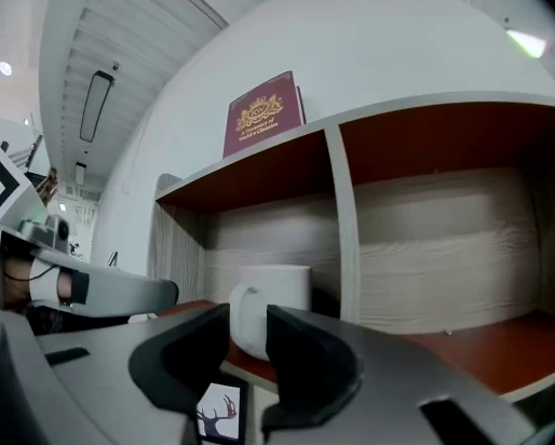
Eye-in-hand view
camera to point <168, 148> distance pls
Answer in a sentence.
The distance from the camera to point <168, 148> is 59.2 cm.
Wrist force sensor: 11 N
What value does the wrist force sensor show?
11 N
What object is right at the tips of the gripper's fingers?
A white mug
Depth reading at the cup at pixel <280, 299>? Answer in a sentence.
From the lens, the cup at pixel <280, 299> is about 13.7 cm away.
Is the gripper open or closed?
Partly open
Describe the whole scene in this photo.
The view looks slightly up at a wall-side shelf unit with pale wood-look back panels, reddish-brown inner surfaces and a divider between two compartments. A white mug is in the left compartment near the black gripper fingers, and a dark red book with gold lettering stands on top of the unit. At the left, part of a room with a ribbed white ceiling and lights is visible.
Estimate depth: point <249, 234>. Answer in a sentence.
Point <249, 234> sits 29.8 cm from the camera.
Check whether the distance from the camera to point <336, 264> exceeds 10 cm. True or false?
true
